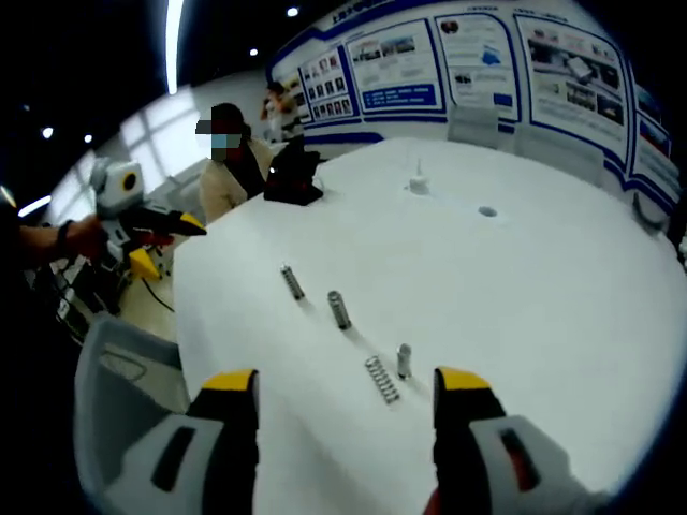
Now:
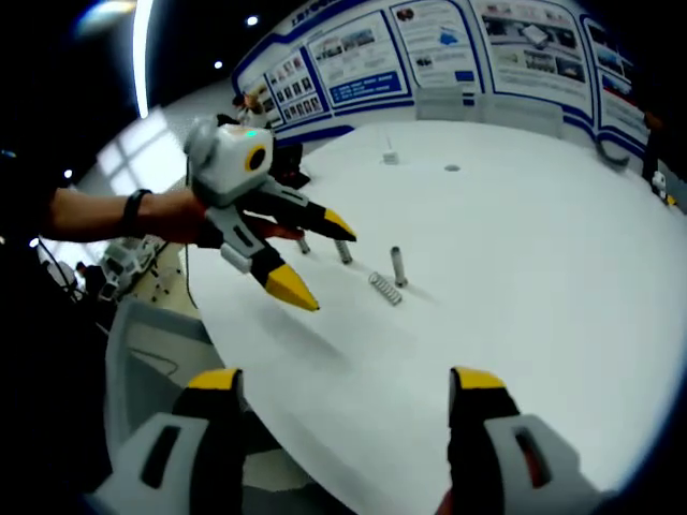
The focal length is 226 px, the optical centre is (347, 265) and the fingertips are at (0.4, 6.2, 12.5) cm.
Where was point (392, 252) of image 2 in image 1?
[401, 350]
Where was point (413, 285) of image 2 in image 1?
[416, 380]
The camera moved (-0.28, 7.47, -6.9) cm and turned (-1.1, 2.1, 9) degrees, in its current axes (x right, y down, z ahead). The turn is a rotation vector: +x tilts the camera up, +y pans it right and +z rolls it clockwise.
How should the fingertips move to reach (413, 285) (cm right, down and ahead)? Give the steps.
Same point in image 1: (416, 380)
Lens distortion: too large to triangulate
Depth ≈ 27.3 cm
Right of the camera ≈ 8.3 cm
Down from the camera ≈ 2.5 cm
From the fingertips = (right, down, depth) − fingertips = (8.3, 2.5, 27.3) − (0.4, 6.2, 12.5) = (7.9, -3.7, 14.8) cm
Between the fingers? no
